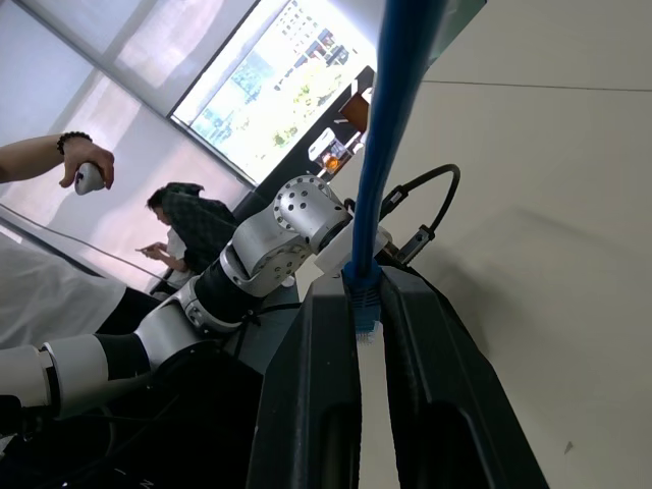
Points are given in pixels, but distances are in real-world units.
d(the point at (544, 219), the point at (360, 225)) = 10.7 inches
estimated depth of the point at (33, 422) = 11.7 inches
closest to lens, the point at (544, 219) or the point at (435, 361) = the point at (435, 361)
